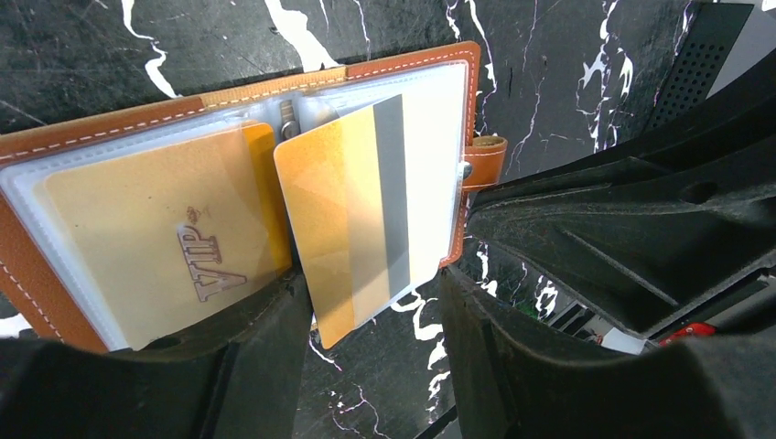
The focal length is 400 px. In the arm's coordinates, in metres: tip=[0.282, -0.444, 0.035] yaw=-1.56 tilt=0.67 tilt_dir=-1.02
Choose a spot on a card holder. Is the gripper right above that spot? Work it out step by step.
Card holder: pixel (69, 162)
Spot straight below the gripper: (369, 265)
Error right in the picture ≈ -0.076 m
Error up in the picture ≈ 0.059 m
Picture right, in the arm's axes = (cos(yaw), sin(yaw)) = (cos(-1.56), sin(-1.56)) = (0.011, -1.000)
Picture up, in the arm's axes = (-sin(yaw), cos(yaw)) = (1.000, 0.011)
Move = error right * picture right + error up * picture up = -0.076 * (0.011, -1.000) + 0.059 * (1.000, 0.011) = (0.058, 0.077) m
Target = tip + move = (0.282, -0.444) + (0.058, 0.077) = (0.340, -0.367) m
Distance to move = sqrt(0.058^2 + 0.077^2) = 0.096 m
Lined up (within 0.02 m)? 0.096 >= 0.02, so no
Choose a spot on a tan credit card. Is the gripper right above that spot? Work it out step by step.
Tan credit card: pixel (170, 212)
Spot straight below the gripper: (369, 265)
Error right in the picture ≈ -0.060 m
Error up in the picture ≈ 0.042 m
Picture right, in the arm's axes = (cos(yaw), sin(yaw)) = (cos(-1.56), sin(-1.56)) = (0.011, -1.000)
Picture up, in the arm's axes = (-sin(yaw), cos(yaw)) = (1.000, 0.011)
Move = error right * picture right + error up * picture up = -0.060 * (0.011, -1.000) + 0.042 * (1.000, 0.011) = (0.041, 0.060) m
Target = tip + move = (0.282, -0.444) + (0.041, 0.060) = (0.323, -0.384) m
Distance to move = sqrt(0.041^2 + 0.060^2) = 0.073 m
Lined up (within 0.02 m)? 0.073 >= 0.02, so no
